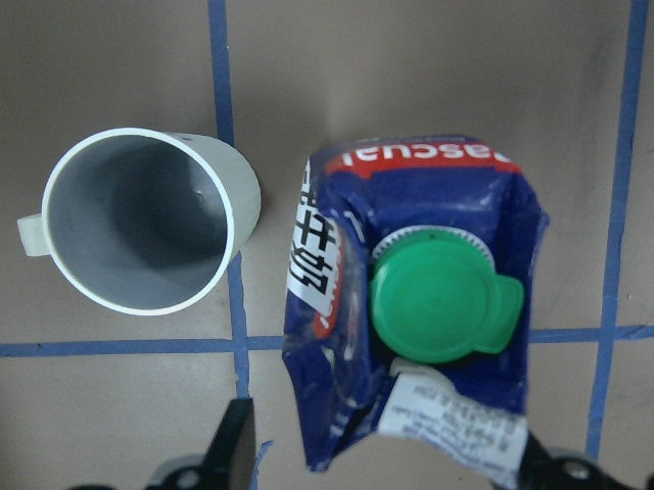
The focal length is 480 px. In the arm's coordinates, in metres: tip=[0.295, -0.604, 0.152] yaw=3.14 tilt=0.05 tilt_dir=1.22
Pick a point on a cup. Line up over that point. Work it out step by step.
Cup: at (148, 211)
Spot straight below the gripper: (351, 296)
Offset right in the image ≈ -0.126 m
Offset up in the image ≈ 0.060 m
Image right, in the arm's axes = (cos(yaw), sin(yaw)) = (cos(3.14), sin(3.14)) = (-1.000, 0.002)
Image up, in the arm's axes = (-sin(yaw), cos(yaw)) = (-0.002, -1.000)
Move = offset right · image right + offset up · image up = -0.126 · (-1.000, 0.002) + 0.060 · (-0.002, -1.000) = (0.126, -0.060) m
New position = tip + move = (0.295, -0.604) + (0.126, -0.060) = (0.421, -0.664) m
Length of the move = √(0.126² + (-0.060)²) = 0.140 m
Lined up to begin with (within 0.02 m)? 0.140 ≥ 0.02, so no
